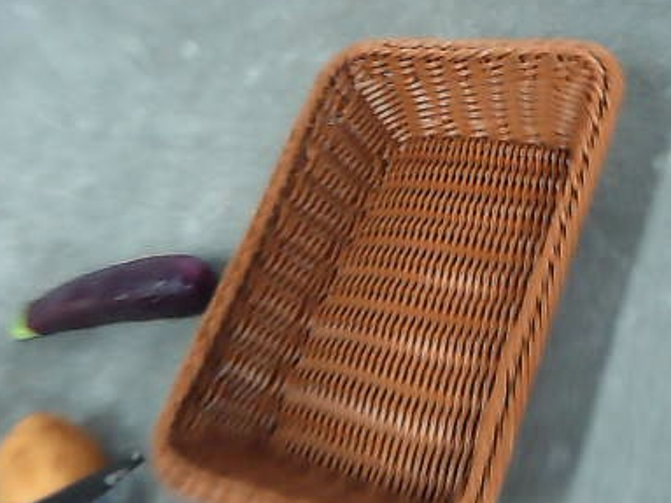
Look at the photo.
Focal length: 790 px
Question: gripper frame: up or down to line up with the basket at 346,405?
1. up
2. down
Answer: 2

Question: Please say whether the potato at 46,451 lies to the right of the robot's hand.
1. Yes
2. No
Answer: 2

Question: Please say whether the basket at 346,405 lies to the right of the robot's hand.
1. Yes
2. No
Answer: 2

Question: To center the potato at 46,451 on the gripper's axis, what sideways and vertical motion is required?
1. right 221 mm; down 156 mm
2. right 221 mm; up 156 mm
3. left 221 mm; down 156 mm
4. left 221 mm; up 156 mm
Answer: 3

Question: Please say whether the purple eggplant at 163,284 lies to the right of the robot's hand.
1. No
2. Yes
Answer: 1

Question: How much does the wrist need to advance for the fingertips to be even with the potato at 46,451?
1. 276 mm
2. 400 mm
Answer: 1

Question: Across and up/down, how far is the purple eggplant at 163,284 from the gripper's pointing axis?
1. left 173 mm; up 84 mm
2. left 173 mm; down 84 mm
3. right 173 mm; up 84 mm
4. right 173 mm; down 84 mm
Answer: 2

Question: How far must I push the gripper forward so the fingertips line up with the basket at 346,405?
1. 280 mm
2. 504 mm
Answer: 1

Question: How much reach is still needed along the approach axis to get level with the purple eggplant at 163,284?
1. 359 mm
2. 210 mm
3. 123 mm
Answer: 1

